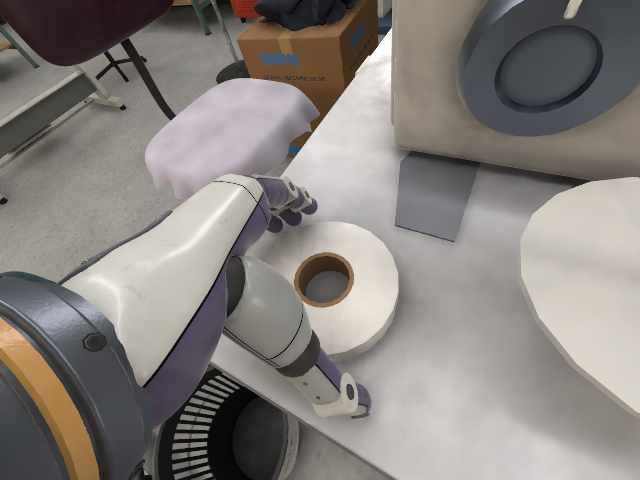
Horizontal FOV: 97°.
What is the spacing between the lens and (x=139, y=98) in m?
2.271

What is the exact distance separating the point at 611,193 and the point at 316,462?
0.904m

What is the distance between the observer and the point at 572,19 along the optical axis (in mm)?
121

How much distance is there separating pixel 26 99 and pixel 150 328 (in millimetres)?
4076

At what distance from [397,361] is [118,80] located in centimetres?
338.2

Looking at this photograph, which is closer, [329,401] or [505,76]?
[329,401]

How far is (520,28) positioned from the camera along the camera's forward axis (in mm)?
131

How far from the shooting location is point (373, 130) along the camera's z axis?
11.74 inches

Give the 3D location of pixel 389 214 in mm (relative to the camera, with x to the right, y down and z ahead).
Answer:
(57, -21, 234)

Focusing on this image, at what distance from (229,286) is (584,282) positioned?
140 millimetres

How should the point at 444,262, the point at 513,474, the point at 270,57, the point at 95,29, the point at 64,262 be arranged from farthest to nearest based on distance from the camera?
1. the point at 64,262
2. the point at 270,57
3. the point at 95,29
4. the point at 444,262
5. the point at 513,474

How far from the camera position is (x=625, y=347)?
0.335 feet

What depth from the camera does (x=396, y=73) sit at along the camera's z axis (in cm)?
21.3

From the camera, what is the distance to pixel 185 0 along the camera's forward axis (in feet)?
8.860

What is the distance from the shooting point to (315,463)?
0.773 metres

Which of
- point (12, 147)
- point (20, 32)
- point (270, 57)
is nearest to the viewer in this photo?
point (20, 32)

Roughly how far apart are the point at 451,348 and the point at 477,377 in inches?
0.74

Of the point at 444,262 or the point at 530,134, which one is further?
the point at 444,262

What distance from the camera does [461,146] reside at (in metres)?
0.232

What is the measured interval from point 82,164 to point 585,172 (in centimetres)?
245.2

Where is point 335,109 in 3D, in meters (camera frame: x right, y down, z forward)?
(0.018, -0.152, 0.332)

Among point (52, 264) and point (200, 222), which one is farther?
point (52, 264)

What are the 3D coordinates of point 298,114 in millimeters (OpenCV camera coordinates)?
(-61, -356, 810)
